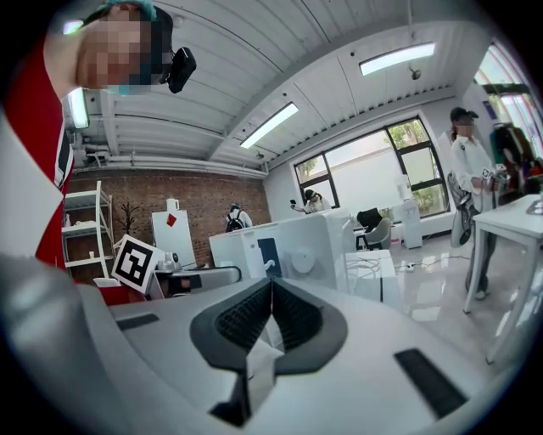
From where the picture was taken, the spot at pixel x=198, y=288 is about 0.15 m away.
In this image, the depth of the spot at pixel x=198, y=161 is roughly 2.27 m.
The spot at pixel x=198, y=161 and the spot at pixel x=362, y=223 sit about 3.57 m from each other.
Of the two, the spot at pixel x=262, y=164 and the spot at pixel x=362, y=188, the farther is the spot at pixel x=262, y=164.
Seen from the camera, of the spot at pixel x=258, y=115 and the spot at pixel x=362, y=223 the further one is the spot at pixel x=362, y=223.
The spot at pixel x=271, y=217 has a depth from the camera of 3.99 m.
